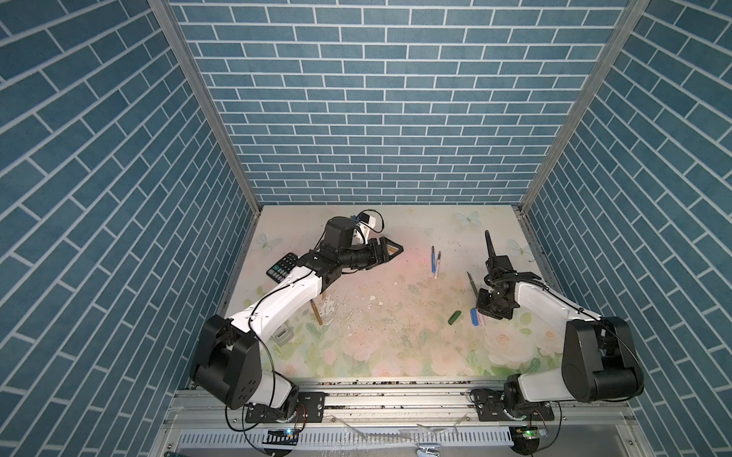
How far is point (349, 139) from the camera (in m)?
1.02
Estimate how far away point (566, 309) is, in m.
0.51
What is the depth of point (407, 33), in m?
0.76
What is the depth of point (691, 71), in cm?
60.1
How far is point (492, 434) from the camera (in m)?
0.72
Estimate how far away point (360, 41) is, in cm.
77.8
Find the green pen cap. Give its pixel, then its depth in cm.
(454, 317), 91.3 cm
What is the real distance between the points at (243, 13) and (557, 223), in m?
1.20
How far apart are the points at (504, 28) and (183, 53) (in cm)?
88.4
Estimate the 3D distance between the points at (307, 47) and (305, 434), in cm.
104.0
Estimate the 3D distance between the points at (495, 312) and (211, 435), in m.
0.82
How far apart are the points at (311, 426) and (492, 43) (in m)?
1.15
